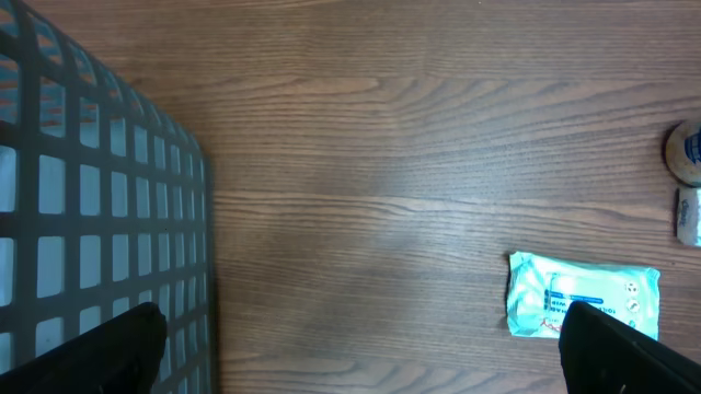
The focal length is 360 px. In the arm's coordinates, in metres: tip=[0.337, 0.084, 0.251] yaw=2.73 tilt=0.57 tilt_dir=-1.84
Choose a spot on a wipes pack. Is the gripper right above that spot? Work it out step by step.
Wipes pack: pixel (551, 282)
Going straight down, the gripper lands at: (374, 260)
Error right in the image ≈ 0.157 m
Error up in the image ≈ -0.015 m
Image right, in the arm's axes = (cos(yaw), sin(yaw)) = (cos(2.73), sin(2.73)) = (-0.916, 0.400)
Image up, in the arm's axes = (-sin(yaw), cos(yaw)) = (-0.400, -0.916)
Move = error right × image right + error up × image up = 0.157 × (-0.916, 0.400) + (-0.015) × (-0.400, -0.916) = (-0.138, 0.077) m
Goal = tip + move = (0.337, 0.084) + (-0.138, 0.077) = (0.199, 0.161) m
Distance to move = √((-0.138)² + 0.077²) = 0.158 m
Lined up (within 0.02 m)? 0.158 ≥ 0.02, so no
